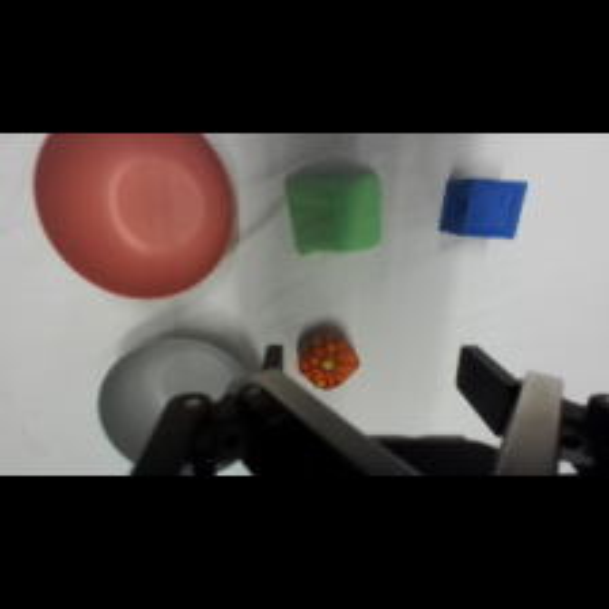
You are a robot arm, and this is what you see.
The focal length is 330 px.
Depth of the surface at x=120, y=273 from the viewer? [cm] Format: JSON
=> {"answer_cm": 33.6}
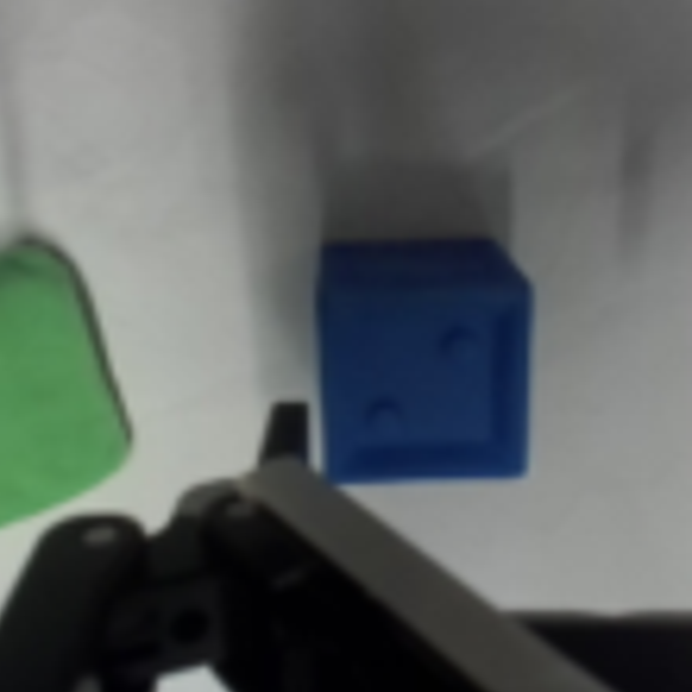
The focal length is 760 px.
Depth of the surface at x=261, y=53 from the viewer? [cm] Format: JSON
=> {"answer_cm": 21.4}
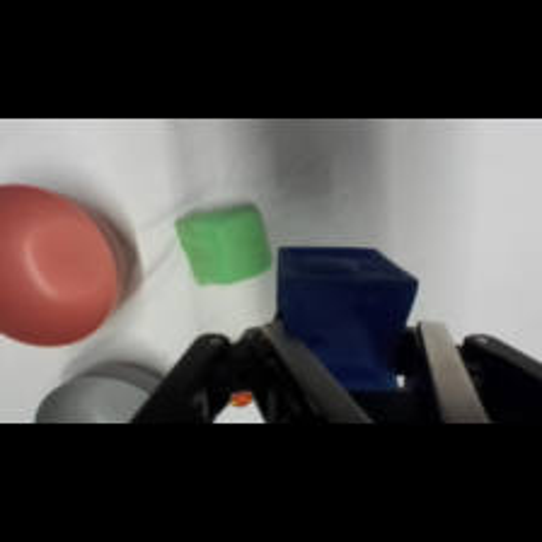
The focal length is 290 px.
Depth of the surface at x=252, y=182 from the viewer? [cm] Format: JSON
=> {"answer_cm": 32.8}
